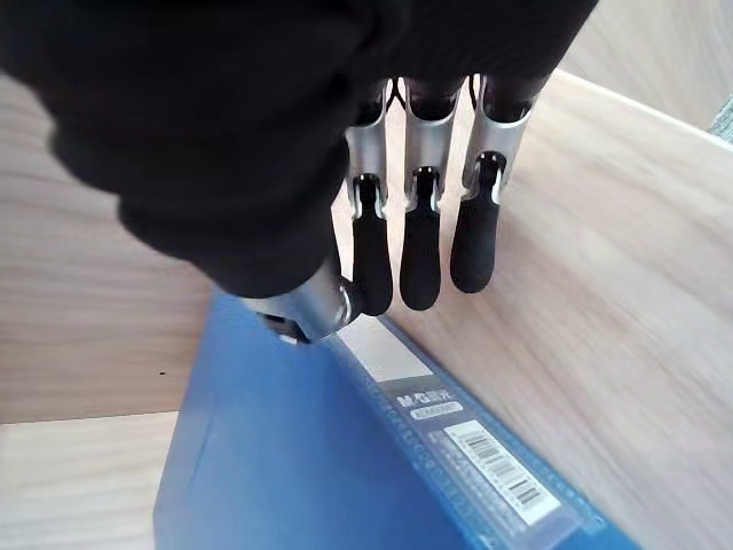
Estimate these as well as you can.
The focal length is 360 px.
Relative to the camera, is the spot at column 695, row 518 farther off than the spot at column 483, row 391? Answer: No.
Relative to the camera, is the spot at column 720, row 258 farther off than the spot at column 163, row 246? Answer: Yes.
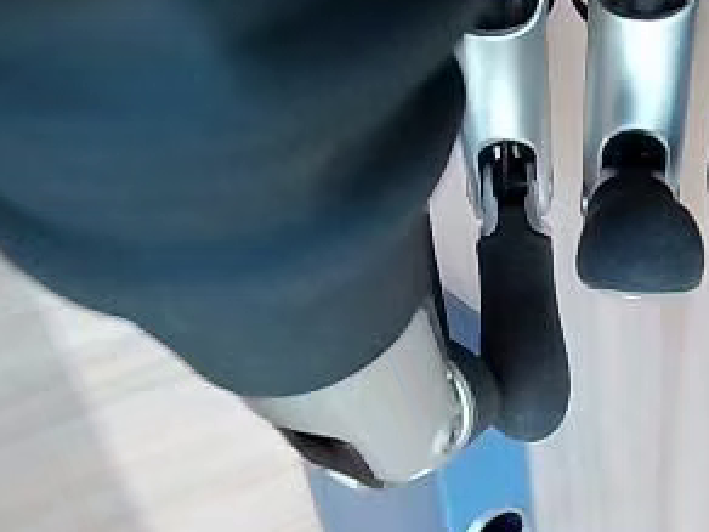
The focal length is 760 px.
Relative to the camera, is the spot at column 81, row 419 farther off than the spot at column 263, row 375? Answer: Yes.
Relative to the camera, is the spot at column 292, row 224 farther off than the spot at column 193, row 530? Answer: No.
